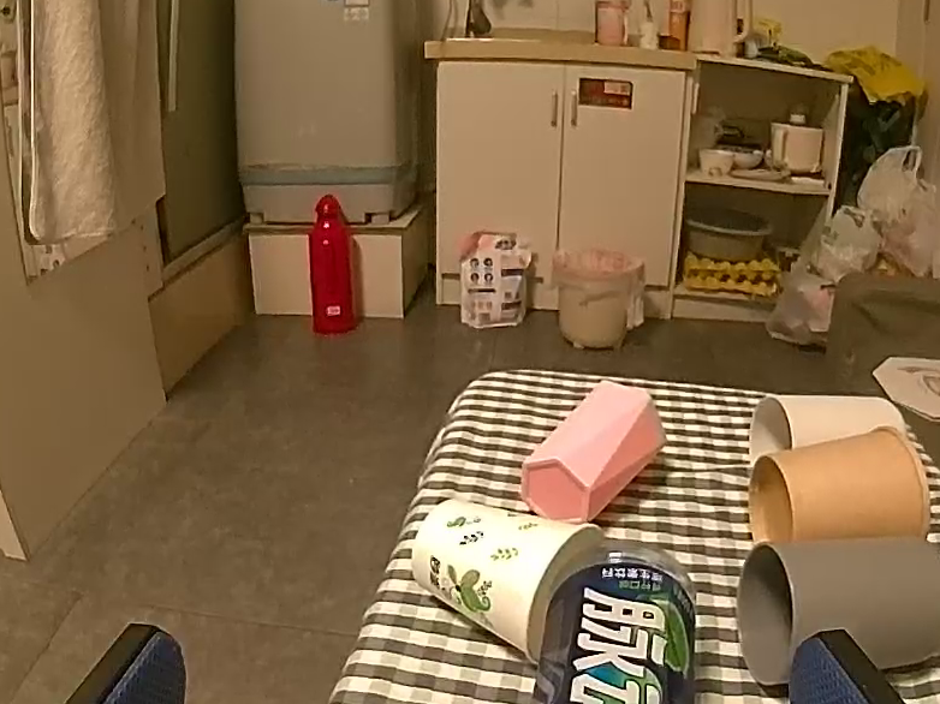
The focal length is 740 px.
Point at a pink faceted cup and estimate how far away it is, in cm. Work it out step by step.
Pixel: (594, 447)
Opposite edges: (559, 423), (626, 487)
Apparent size = √((626 - 559)² + (487 - 423)²) = 93 px
Physical size ≈ 5.8 cm
Depth = focal length × physical size / apparent size = 740 × 5.8 / 93 = 46.2 cm
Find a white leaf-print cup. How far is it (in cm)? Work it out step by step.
Pixel: (497, 571)
Opposite edges: (461, 615), (526, 514)
Apparent size = √((526 - 461)² + (615 - 514)²) = 120 px
Physical size ≈ 5.9 cm
Depth = focal length × physical size / apparent size = 740 × 5.9 / 120 = 36.4 cm
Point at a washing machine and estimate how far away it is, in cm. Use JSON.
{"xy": [327, 83], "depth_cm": 183.2}
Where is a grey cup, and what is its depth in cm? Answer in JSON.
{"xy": [850, 606], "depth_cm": 30.5}
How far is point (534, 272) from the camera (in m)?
2.15
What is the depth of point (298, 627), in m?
1.06
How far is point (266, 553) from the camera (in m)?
1.21
